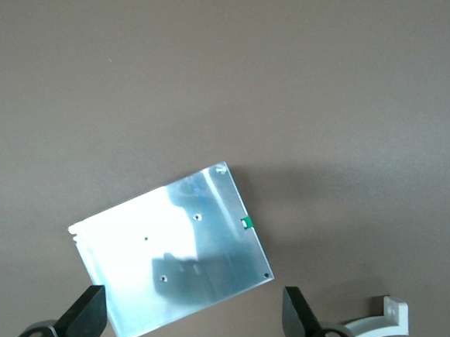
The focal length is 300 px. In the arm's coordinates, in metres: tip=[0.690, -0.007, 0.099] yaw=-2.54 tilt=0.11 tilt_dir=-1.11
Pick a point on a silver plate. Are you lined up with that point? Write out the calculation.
Silver plate: at (172, 252)
Spot straight below the gripper: (198, 272)
Gap right in the picture ≈ -0.019 m
Gap up in the picture ≈ 0.016 m
Picture right, in the arm's axes = (cos(yaw), sin(yaw)) = (cos(-2.54), sin(-2.54)) = (-0.824, -0.566)
Picture up, in the arm's axes = (-sin(yaw), cos(yaw)) = (0.566, -0.824)
Move = gap right × picture right + gap up × picture up = -0.019 × (-0.824, -0.566) + 0.016 × (0.566, -0.824) = (0.025, -0.002) m
Target = tip + move = (0.690, -0.007) + (0.025, -0.002) = (0.715, -0.009) m
Distance to move = √(0.025² + (-0.002)²) = 0.025 m
Lined up (within 0.02 m)? 0.025 ≥ 0.02, so no
